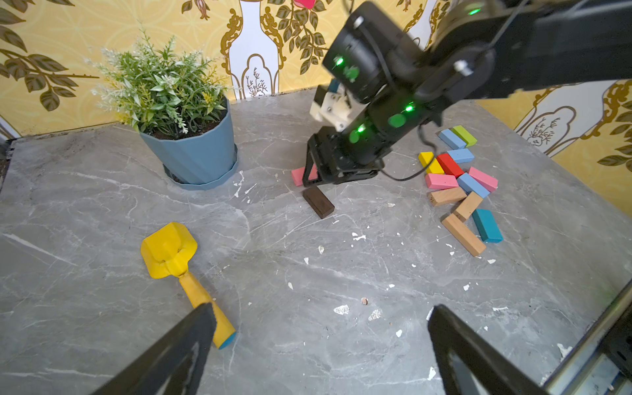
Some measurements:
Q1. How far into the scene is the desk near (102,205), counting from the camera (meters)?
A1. Around 0.368 m

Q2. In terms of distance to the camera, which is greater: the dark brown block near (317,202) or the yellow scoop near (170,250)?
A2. The dark brown block

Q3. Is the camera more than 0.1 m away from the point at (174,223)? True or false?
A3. True

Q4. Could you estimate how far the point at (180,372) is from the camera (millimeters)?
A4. Around 80 mm

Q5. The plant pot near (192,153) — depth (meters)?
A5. Around 0.323 m

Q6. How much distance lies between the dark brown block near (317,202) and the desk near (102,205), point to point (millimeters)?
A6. Around 361 mm

